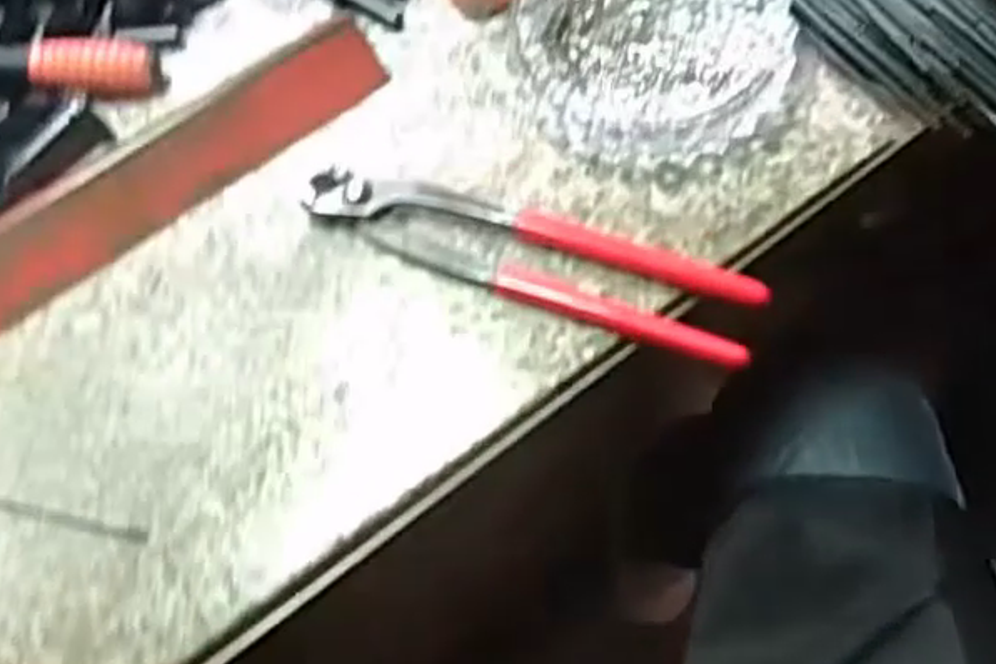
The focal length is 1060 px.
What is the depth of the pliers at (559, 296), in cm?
44.2
